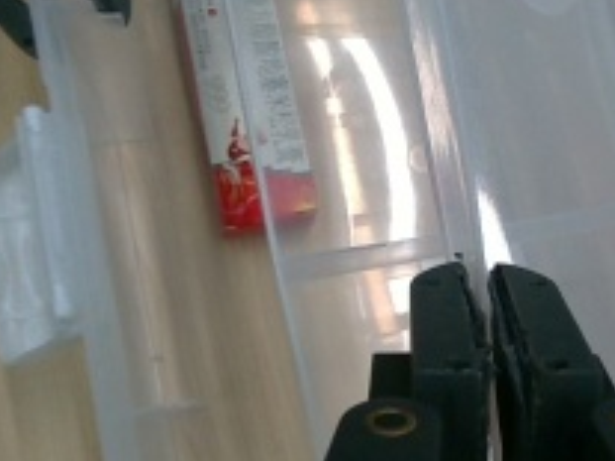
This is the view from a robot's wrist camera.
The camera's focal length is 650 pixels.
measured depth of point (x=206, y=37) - 0.30 m
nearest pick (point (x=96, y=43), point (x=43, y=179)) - Point (x=43, y=179)
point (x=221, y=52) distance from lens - 0.30 m
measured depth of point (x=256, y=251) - 0.29 m
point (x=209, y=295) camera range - 0.29 m
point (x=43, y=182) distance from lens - 0.19 m
